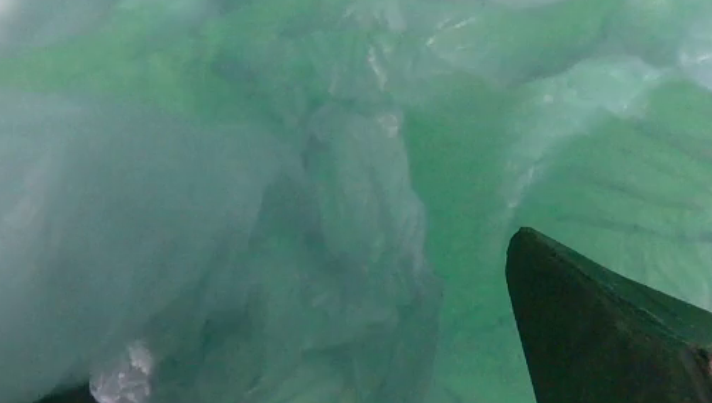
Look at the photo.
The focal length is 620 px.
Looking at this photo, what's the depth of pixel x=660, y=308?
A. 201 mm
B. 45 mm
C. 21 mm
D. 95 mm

D

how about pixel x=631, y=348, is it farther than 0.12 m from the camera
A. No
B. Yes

A

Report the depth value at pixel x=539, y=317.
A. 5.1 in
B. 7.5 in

A

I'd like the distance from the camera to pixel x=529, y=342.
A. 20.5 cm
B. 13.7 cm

B

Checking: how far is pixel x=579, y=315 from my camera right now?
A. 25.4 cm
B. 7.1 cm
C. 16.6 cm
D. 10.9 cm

D

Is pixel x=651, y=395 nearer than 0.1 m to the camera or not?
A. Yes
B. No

A

